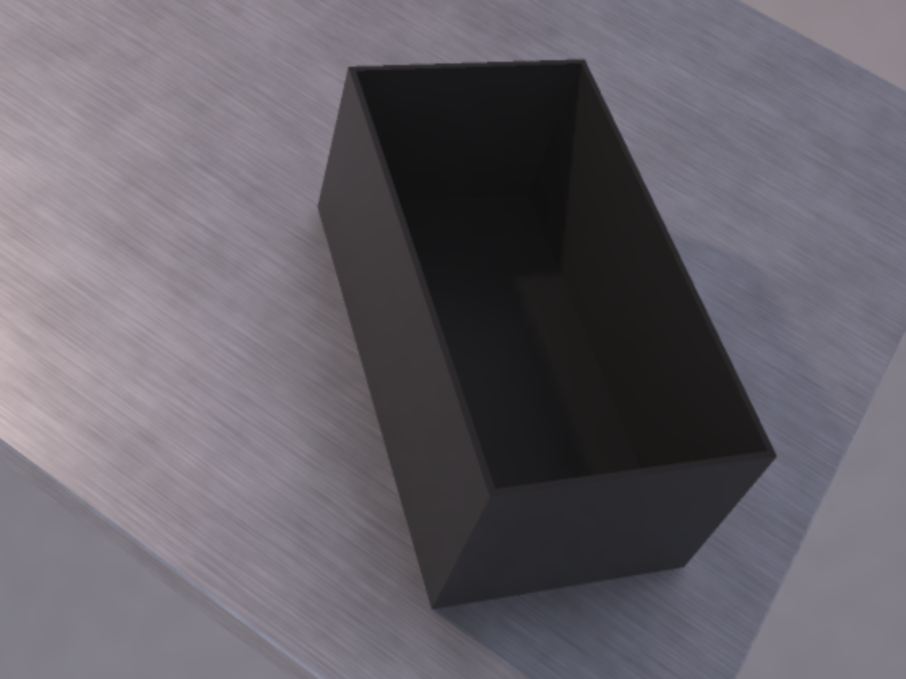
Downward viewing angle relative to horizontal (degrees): 52
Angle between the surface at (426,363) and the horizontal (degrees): 90
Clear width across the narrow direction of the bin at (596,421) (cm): 18.1
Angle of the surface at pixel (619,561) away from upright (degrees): 0
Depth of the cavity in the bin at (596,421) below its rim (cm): 15.0
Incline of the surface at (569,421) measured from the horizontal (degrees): 0
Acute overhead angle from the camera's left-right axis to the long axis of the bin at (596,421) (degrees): 74
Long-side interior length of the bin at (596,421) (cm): 34.6
